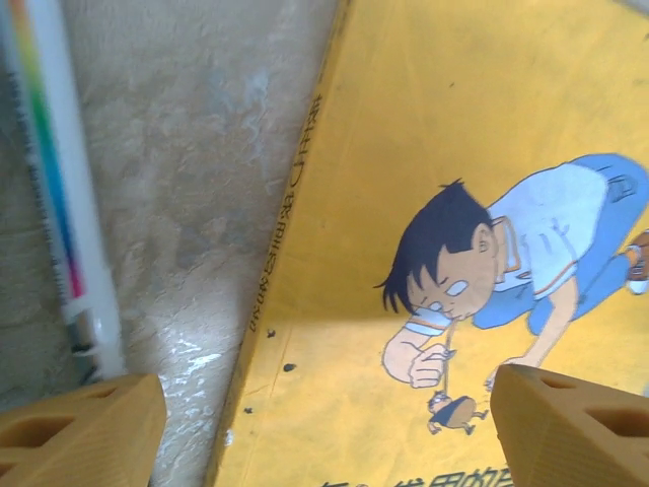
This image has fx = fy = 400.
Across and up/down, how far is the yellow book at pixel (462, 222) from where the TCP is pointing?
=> About 1.4 in to the right and 1.3 in up.
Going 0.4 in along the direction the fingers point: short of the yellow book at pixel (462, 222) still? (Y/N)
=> Y
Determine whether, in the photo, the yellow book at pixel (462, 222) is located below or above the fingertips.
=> The yellow book at pixel (462, 222) appears above the fingertips in the photo.
